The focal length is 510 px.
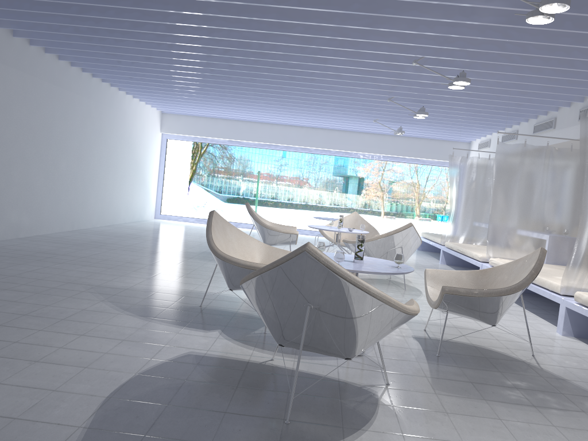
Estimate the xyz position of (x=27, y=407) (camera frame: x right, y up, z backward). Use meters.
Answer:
(-1.06, -0.74, -2.02)

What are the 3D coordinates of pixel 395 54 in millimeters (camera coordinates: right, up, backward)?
(1033, 1685, -5162)

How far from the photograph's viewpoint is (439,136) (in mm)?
10979

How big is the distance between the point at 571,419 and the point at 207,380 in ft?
5.86

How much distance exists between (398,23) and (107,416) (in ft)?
12.6

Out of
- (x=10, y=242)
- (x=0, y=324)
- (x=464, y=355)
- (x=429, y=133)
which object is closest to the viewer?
(x=0, y=324)

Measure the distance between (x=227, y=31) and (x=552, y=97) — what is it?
4.13 m

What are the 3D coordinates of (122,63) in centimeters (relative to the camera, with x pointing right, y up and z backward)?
(-239, 218, -707)

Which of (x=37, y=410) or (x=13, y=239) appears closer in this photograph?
(x=37, y=410)

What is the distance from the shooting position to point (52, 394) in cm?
216

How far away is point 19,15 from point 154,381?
15.4 feet

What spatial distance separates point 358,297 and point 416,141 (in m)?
9.77

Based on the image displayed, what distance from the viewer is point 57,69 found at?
7.12 meters

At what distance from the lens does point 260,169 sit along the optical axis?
1340 centimetres

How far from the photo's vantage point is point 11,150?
6.28 m

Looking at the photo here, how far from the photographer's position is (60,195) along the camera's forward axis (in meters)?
7.56

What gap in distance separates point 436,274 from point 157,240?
508 cm

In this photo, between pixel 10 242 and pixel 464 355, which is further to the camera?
pixel 10 242

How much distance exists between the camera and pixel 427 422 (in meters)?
2.27

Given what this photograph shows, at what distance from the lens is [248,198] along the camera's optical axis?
13.5 metres

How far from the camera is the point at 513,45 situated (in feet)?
15.5

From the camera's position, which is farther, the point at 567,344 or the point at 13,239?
the point at 13,239

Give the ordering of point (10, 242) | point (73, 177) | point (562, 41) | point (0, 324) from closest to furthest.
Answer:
1. point (0, 324)
2. point (562, 41)
3. point (10, 242)
4. point (73, 177)
